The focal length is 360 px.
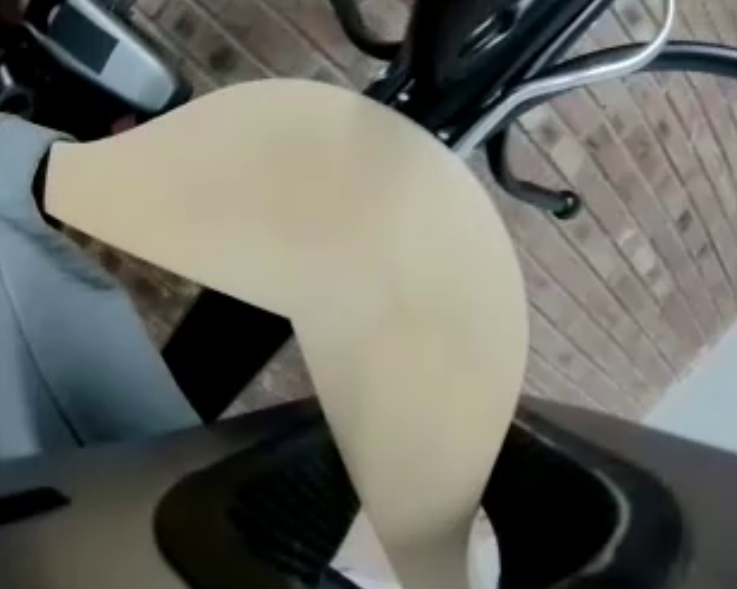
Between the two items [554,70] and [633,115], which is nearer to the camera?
[554,70]

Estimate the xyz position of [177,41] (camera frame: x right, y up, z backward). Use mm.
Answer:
(-271, 323, -388)

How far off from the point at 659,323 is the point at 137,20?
3.673ft

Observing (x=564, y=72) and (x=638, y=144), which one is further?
(x=638, y=144)

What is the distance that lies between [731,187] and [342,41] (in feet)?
2.722

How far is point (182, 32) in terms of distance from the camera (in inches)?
15.03

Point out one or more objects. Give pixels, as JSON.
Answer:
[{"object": "wooden hanger", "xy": [344, 253]}]

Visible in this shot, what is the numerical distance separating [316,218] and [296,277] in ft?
0.044

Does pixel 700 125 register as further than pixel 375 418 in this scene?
Yes

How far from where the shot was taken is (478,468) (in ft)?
0.270

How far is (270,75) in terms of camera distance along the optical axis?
41.5 centimetres

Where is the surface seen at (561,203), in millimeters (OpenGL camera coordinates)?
(134, 60, -222)

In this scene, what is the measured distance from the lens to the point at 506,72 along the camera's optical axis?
0.127 meters

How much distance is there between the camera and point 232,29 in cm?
38.4

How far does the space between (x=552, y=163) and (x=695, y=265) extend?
473 millimetres

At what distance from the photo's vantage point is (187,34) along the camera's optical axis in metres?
0.384

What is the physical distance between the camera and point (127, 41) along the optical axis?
0.451 ft

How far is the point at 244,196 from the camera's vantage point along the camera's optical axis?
0.076m
